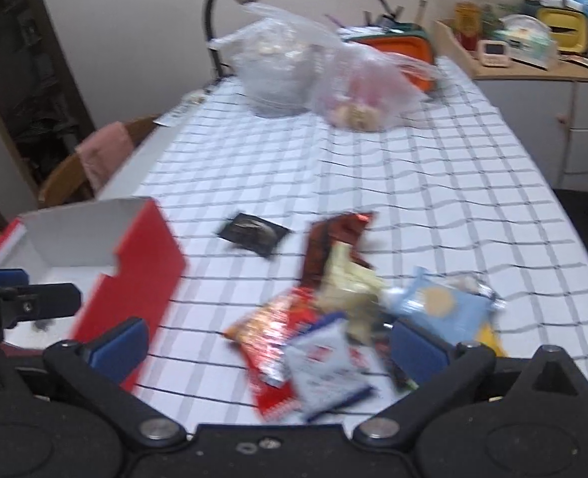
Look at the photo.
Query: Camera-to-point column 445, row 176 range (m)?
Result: around 0.492 m
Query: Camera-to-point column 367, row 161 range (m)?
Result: around 0.561 m
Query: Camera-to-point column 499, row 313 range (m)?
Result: around 0.314 m
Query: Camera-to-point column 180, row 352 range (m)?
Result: around 0.362 m
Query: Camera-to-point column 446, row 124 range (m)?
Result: around 0.601 m
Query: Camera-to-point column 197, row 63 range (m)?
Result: around 1.080 m
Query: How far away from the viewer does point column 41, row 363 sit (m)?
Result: around 0.074 m
